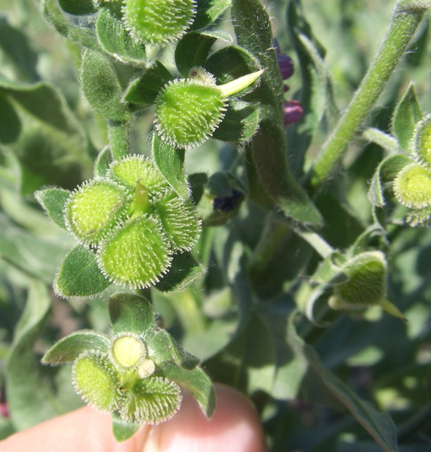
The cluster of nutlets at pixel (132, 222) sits 7.3 cm from the camera.
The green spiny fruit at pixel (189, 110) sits 7.1 cm from the camera.
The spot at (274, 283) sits 11.1 cm from the camera.
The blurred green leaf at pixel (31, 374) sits 11.9 cm from the camera.
